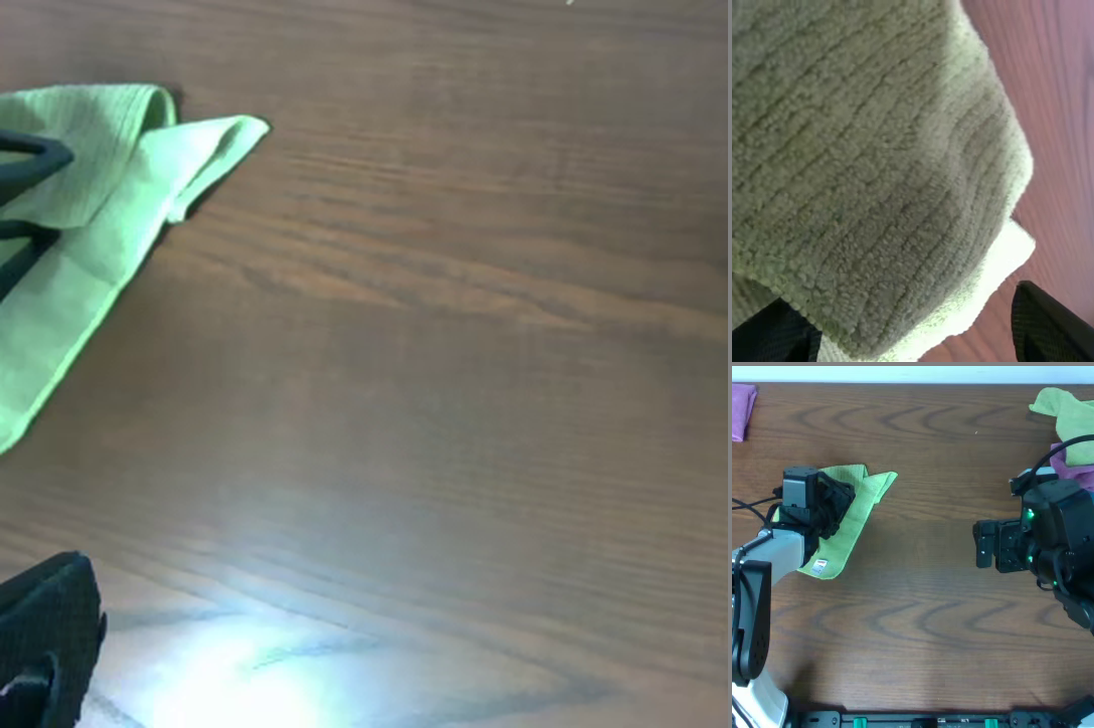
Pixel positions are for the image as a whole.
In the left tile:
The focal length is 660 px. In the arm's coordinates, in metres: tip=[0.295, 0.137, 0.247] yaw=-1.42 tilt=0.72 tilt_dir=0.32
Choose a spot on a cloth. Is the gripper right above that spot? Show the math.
Cloth: pixel (68, 223)
Where the gripper would land: (481, 565)
Gap right in the image ≈ -0.250 m
Gap up in the image ≈ 0.201 m
Image right, in the arm's axes = (cos(yaw), sin(yaw)) = (cos(-1.42), sin(-1.42)) = (0.150, -0.989)
Image up, in the arm's axes = (-sin(yaw), cos(yaw)) = (0.989, 0.150)
Move = gap right × image right + gap up × image up = -0.250 × (0.150, -0.989) + 0.201 × (0.989, 0.150) = (0.161, 0.277) m
New position = tip + move = (0.295, 0.137) + (0.161, 0.277) = (0.456, 0.414) m
Length of the move = √(0.161² + 0.277²) = 0.320 m
Lined up (within 0.02 m)? 0.320 ≥ 0.02, so no
